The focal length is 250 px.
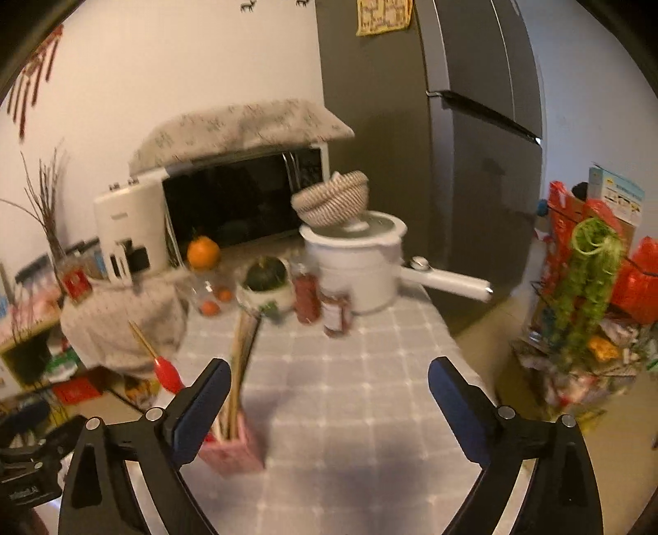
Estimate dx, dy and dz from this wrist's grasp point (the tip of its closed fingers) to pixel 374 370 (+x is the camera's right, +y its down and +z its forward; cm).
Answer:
(7.7, 10.6, 29.9)

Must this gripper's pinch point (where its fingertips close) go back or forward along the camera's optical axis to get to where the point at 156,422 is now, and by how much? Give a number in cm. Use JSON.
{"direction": "back", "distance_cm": 6.9}

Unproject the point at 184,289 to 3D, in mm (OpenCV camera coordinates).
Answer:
(-421, -2, 643)

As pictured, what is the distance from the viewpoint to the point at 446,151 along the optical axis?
48.8 cm

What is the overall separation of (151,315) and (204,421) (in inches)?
26.98

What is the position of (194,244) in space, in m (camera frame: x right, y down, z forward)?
(-0.314, -0.103, 0.517)

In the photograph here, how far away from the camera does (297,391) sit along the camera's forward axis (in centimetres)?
40.1

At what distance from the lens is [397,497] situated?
0.230m

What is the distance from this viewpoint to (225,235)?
625mm

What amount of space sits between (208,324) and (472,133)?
2.701 ft

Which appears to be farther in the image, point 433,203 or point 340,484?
point 433,203

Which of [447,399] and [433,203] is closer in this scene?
[447,399]

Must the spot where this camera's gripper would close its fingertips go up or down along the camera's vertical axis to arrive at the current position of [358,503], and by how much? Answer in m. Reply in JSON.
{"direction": "down", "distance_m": 0.229}

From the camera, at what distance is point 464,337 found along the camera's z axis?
2.923 feet

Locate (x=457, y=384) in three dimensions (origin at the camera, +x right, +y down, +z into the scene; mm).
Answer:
(48, 36, 83)

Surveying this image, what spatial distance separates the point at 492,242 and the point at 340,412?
0.734 metres

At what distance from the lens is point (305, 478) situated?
26.7 centimetres

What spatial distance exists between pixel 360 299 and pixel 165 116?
3.008 feet

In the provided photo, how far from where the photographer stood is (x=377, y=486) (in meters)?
0.248

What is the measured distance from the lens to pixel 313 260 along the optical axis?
50.4 cm

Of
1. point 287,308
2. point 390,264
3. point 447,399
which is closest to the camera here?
point 447,399

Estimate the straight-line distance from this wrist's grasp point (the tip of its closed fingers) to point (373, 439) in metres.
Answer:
0.264

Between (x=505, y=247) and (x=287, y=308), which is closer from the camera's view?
(x=287, y=308)

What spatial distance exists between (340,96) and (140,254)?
0.856 m

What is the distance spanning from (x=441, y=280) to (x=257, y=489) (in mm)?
487

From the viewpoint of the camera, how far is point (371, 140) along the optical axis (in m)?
0.706

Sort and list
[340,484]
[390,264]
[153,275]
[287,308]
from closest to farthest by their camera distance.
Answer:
[340,484]
[390,264]
[287,308]
[153,275]
